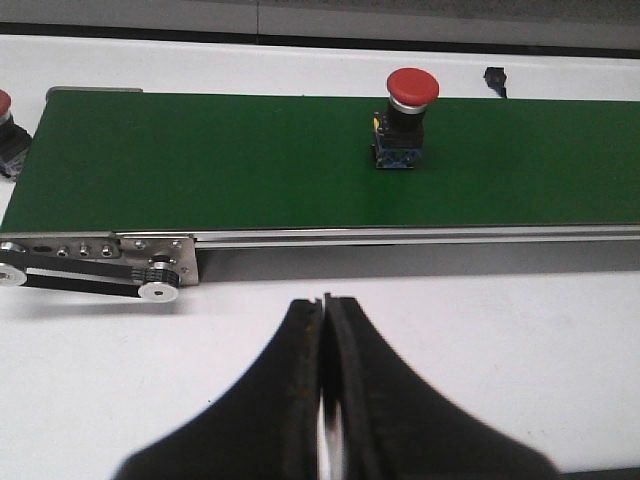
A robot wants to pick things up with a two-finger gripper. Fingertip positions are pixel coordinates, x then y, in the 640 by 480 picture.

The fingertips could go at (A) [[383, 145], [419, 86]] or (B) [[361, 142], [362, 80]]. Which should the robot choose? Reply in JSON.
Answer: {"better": "A", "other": "slips"}

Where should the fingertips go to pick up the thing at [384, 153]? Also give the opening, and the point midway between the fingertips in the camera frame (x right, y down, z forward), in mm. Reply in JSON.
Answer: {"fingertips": [[366, 115], [441, 116]], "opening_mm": 59, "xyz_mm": [64, -78, 374]}

